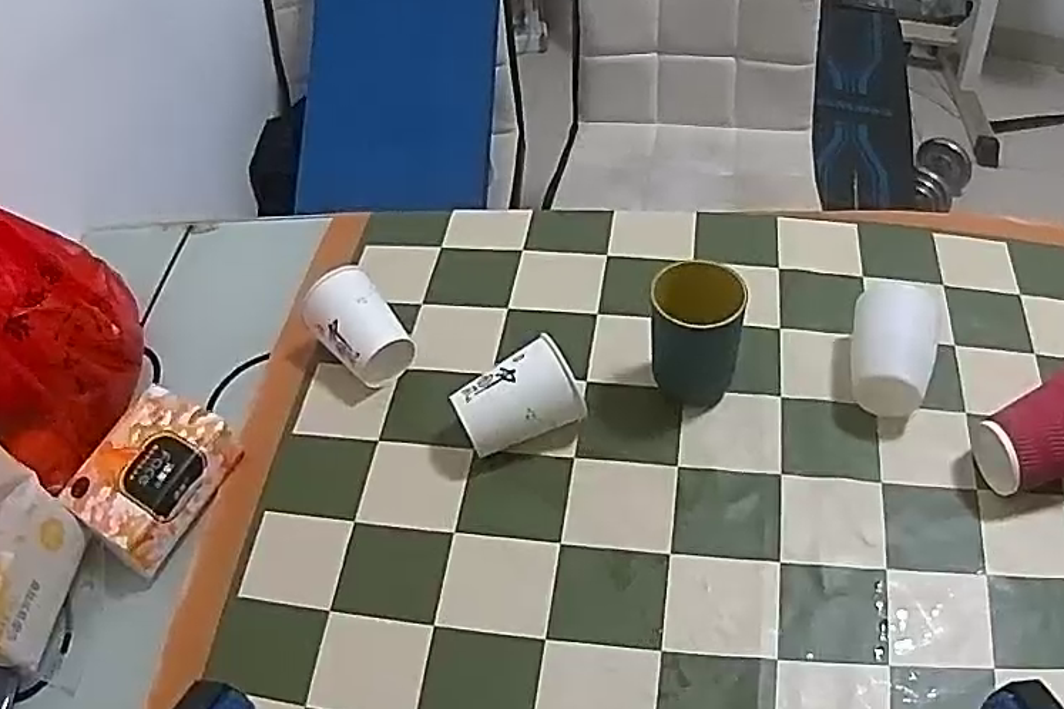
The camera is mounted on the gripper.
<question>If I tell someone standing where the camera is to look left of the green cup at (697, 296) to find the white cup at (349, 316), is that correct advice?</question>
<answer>yes</answer>
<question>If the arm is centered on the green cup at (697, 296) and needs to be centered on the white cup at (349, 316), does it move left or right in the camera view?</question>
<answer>left</answer>
